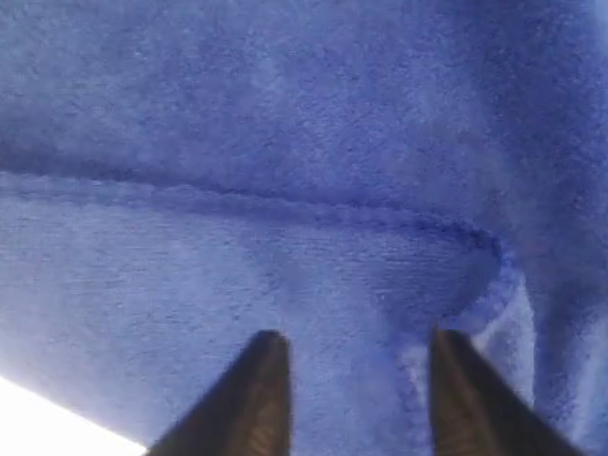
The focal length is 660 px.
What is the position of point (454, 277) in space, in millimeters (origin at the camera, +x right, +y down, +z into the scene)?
(35, 12, 154)

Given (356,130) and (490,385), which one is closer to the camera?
(490,385)

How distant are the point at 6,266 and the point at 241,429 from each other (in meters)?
0.080

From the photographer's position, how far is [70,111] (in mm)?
140

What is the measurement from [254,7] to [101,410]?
95mm

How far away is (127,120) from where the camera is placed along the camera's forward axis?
141 mm

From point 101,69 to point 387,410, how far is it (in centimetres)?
10.0

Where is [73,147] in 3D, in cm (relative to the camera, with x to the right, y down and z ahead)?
(-4.8, -1.7, 14.2)

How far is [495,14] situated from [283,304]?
0.262ft

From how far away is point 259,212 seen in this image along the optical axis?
147 millimetres

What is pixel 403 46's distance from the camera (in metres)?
0.143

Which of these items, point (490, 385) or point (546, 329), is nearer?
point (490, 385)

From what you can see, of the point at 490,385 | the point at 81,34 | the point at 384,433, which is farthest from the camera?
the point at 384,433

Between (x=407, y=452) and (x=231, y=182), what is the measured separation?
79 millimetres

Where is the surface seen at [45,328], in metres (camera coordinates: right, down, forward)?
(-0.055, 0.021, 0.149)

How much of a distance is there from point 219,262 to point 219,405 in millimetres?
61

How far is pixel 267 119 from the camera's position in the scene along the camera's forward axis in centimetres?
14.4

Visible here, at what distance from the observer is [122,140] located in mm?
142

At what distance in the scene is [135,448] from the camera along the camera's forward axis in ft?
0.513

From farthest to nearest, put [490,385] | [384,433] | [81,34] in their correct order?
[384,433], [81,34], [490,385]

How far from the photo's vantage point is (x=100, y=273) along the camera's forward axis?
14.7 cm

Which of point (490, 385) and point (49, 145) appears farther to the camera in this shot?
point (49, 145)

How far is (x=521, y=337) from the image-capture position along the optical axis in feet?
0.516
